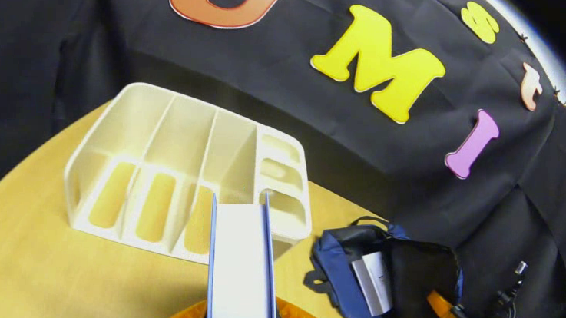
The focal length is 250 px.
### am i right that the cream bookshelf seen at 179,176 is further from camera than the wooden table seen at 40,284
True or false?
true

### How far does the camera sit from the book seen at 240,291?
Somewhere near 9.9 cm.

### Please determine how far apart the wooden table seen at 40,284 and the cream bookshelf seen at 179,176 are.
It's about 34.7 cm.

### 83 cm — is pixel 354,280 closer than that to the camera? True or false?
true

